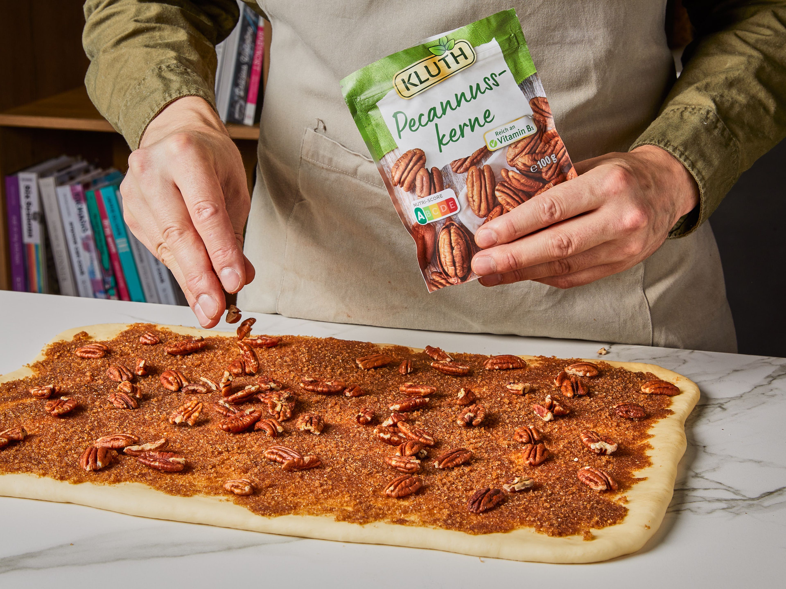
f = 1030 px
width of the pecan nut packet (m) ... 0.139
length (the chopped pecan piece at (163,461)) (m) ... 0.031
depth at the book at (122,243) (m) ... 1.437
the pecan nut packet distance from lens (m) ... 0.697
